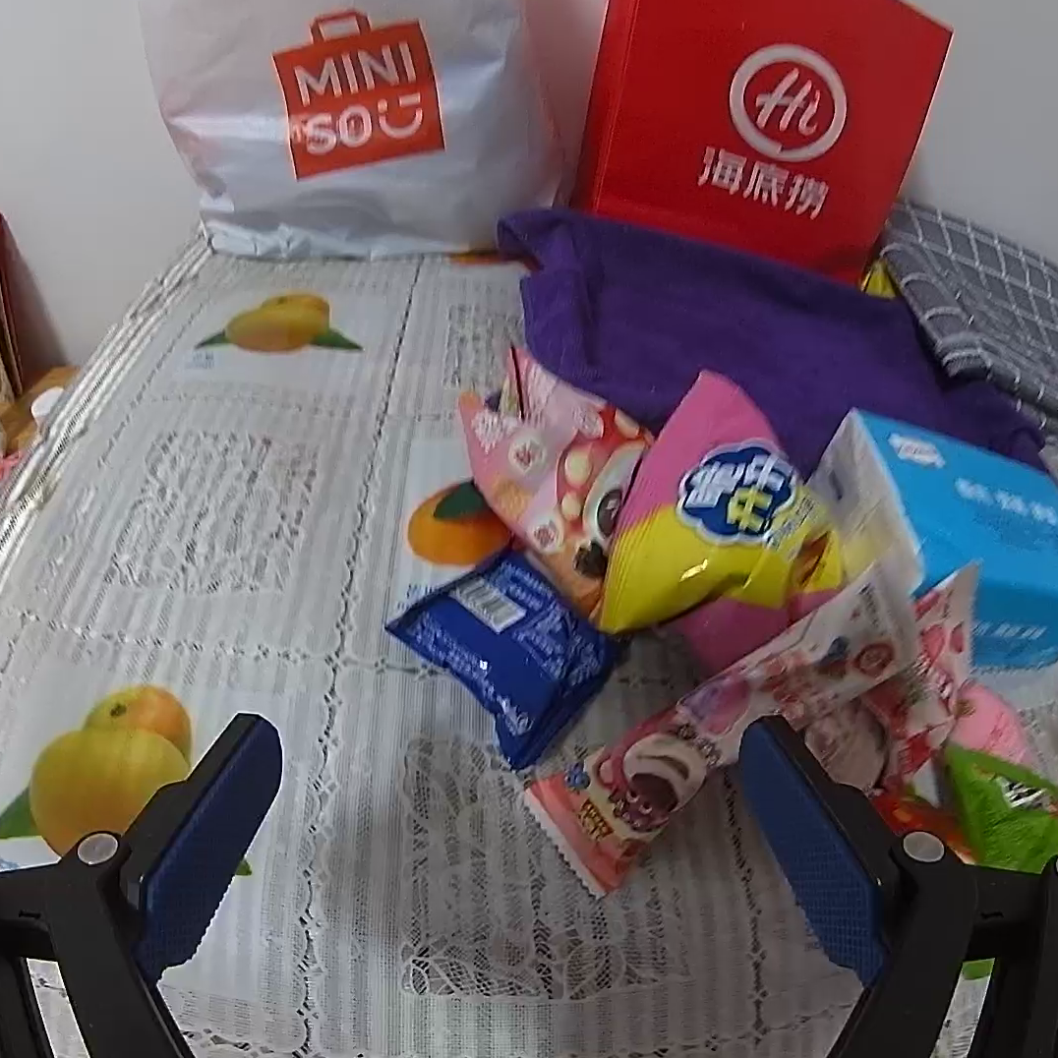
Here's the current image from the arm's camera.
### What distance separates the white MINISO bag at (338, 50) from the camera?
That's 236 millimetres.

### Depth of the grey checked cloth at (994, 308) from the viewer?
Roughly 391 millimetres.

### What's the camera's distance to the blue tissue pack at (498, 627)?
I'd estimate 181 millimetres.

### If I'm looking through this camera, how far away is the red paper bag at (765, 86)?
Maybe 272 millimetres.

### how far the grey checked cloth at (994, 308) from the blue tissue pack at (498, 627)
I'd say 557 millimetres.

